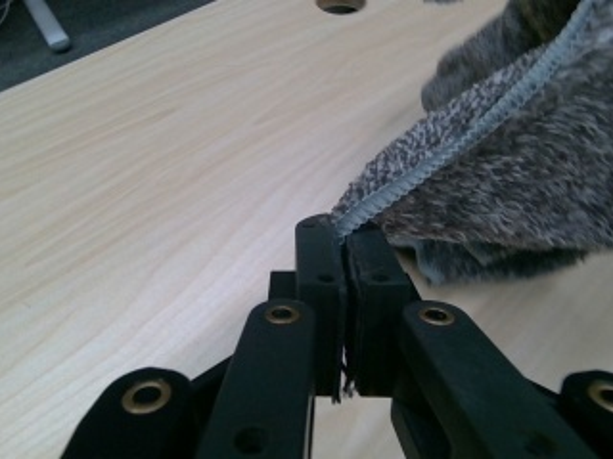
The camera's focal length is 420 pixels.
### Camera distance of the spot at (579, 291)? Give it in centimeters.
About 23.7 centimeters.

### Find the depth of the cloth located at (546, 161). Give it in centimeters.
About 11.7 centimeters.

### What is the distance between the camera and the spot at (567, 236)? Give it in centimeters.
About 13.0 centimeters.

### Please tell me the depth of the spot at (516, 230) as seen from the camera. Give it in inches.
About 5.2 inches.

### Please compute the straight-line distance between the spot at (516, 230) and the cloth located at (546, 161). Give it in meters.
About 0.024 meters.

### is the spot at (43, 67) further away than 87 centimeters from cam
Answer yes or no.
Yes.

